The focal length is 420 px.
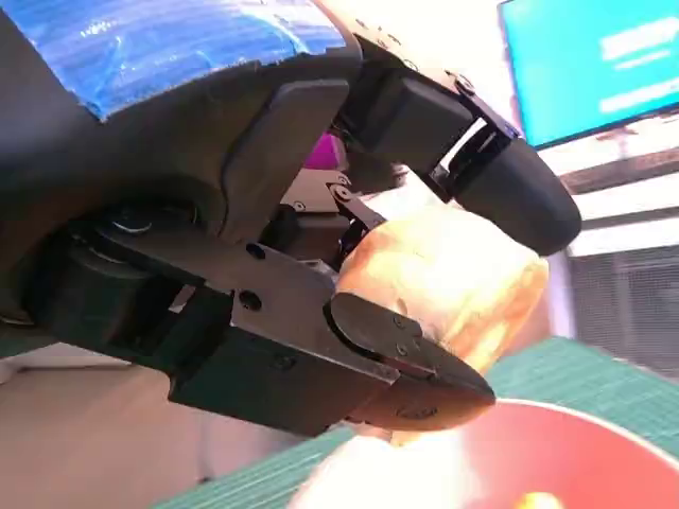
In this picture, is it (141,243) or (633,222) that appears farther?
(633,222)

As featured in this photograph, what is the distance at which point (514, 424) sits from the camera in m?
0.26

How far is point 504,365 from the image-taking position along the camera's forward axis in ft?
1.52

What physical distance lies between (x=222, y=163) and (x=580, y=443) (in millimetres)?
266

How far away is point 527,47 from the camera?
0.87 meters

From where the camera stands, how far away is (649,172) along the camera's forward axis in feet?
2.92

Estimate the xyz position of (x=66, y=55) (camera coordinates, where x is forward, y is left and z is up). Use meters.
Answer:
(0.050, 0.033, 0.025)

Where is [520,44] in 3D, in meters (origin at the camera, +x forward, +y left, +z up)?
(0.869, -0.384, 0.450)

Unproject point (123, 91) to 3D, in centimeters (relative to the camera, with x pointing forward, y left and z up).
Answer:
(5.1, 2.7, 2.1)

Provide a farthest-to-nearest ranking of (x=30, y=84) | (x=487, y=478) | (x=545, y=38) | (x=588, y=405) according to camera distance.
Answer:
(x=545, y=38)
(x=588, y=405)
(x=487, y=478)
(x=30, y=84)

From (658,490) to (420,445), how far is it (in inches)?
4.87

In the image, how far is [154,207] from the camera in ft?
0.21

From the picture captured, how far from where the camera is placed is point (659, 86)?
90.1 centimetres

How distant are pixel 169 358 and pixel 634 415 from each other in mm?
403

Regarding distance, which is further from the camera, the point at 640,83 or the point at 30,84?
the point at 640,83

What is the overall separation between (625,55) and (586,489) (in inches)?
38.61

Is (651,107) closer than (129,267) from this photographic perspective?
No

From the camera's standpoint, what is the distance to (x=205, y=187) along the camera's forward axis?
6.7 cm

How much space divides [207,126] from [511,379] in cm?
45.3

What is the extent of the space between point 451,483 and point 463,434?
1.26 inches

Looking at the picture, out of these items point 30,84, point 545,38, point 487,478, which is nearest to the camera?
point 30,84

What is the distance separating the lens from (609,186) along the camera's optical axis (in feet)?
2.96

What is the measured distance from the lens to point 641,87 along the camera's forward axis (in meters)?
0.90
